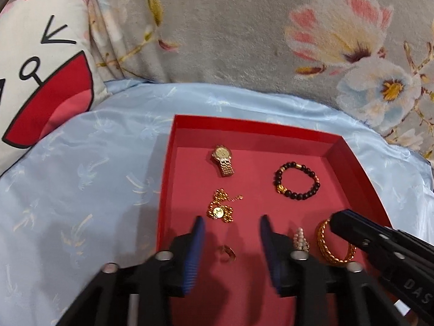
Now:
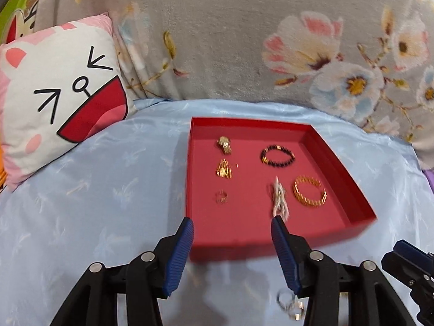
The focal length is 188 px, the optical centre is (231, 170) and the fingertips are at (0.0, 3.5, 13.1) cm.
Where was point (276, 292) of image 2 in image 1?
out of view
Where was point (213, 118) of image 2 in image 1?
[208, 118]
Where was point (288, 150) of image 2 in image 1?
[311, 170]
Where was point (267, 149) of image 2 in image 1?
[283, 168]
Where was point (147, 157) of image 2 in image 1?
[108, 174]
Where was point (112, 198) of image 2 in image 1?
[61, 247]
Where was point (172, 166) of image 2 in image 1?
[142, 194]
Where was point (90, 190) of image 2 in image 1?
[36, 227]
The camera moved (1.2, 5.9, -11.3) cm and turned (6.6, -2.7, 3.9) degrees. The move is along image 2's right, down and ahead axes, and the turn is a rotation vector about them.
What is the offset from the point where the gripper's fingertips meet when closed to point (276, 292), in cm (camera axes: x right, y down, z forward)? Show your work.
Same point in image 1: out of view, so can't triangulate
Depth by eye ~ 16.3 cm
Right of the camera ~ 4.8 cm
Down from the camera ~ 12.6 cm
From the fingertips = (right, down, depth) - fingertips = (4.8, 12.6, 16.3) - (0.0, 3.5, 13.1) = (4.8, 9.1, 3.2) cm
If I closed now, would that point be between the fingertips? no
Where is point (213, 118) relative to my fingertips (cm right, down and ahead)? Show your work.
Same point in image 1: (208, 118)
Lens distortion: small
Without the rotation = (208, 118) rotated by (-6.6, 2.7, -3.9) degrees = (215, 142)
Parallax in y = 142 - 118 = 24 px
Pixels from centre = 142 - 170 = -28 px
Depth = (focal length * move down - pixels from centre * move ahead) / parallax = (188 * 5.9 - (-28) * (-11.3)) / 24 = (1109.2 - 316.4) / 24 = 792.8 / 24 = 33.0 cm
Right of the camera ~ -3.2 cm
Down from the camera ~ -9.5 cm
From the fingertips = (right, down, depth) - fingertips = (-3.2, -9.5, 33.0) - (0.0, 3.5, 13.1) = (-3.2, -13.0, 19.9) cm
If I closed now, would that point be between the fingertips? no
